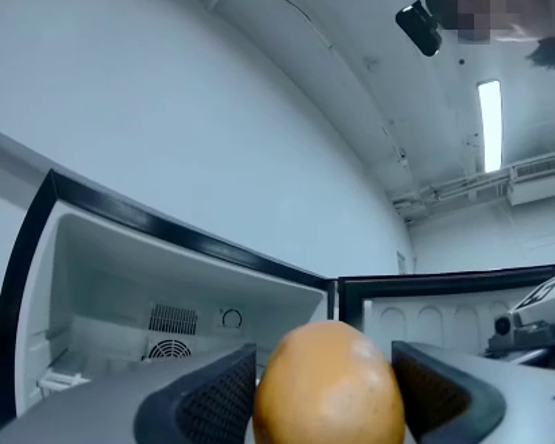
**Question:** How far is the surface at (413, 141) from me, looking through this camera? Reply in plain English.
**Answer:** The surface at (413, 141) appears at a camera distance of 220.8 cm.

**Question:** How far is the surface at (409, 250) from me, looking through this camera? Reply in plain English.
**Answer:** Relative to the camera, the surface at (409, 250) sits at a depth of 299.0 cm.

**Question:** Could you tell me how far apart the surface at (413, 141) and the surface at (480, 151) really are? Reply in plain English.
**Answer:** The actual distance between the surface at (413, 141) and the surface at (480, 151) is close to 105.9 cm.

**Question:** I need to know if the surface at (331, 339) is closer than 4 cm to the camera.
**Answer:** no

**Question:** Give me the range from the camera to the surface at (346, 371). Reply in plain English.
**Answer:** The camera sees the surface at (346, 371) at a depth of 7.4 cm.

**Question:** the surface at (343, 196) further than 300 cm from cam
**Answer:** no

